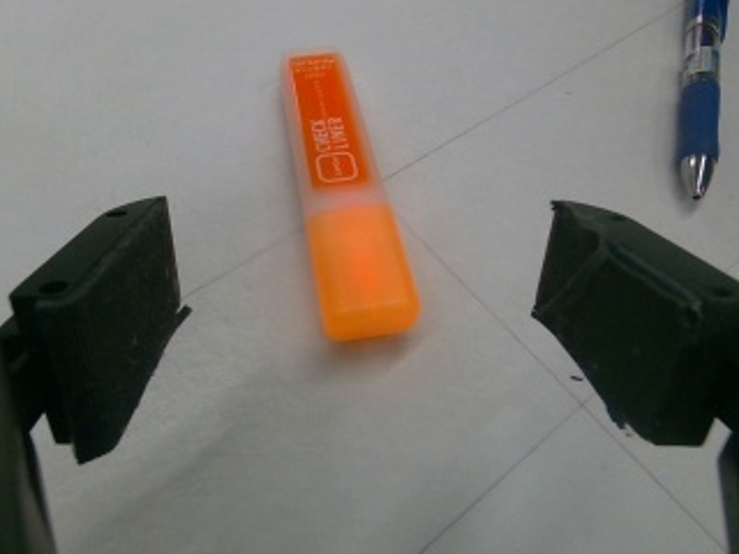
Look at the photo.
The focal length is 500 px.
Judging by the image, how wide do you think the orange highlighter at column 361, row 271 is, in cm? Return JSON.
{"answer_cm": 2.5}
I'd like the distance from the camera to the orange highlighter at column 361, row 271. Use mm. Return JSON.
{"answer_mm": 135}
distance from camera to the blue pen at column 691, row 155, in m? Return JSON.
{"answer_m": 0.170}
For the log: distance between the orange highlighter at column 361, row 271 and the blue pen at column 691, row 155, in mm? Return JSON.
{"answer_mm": 127}
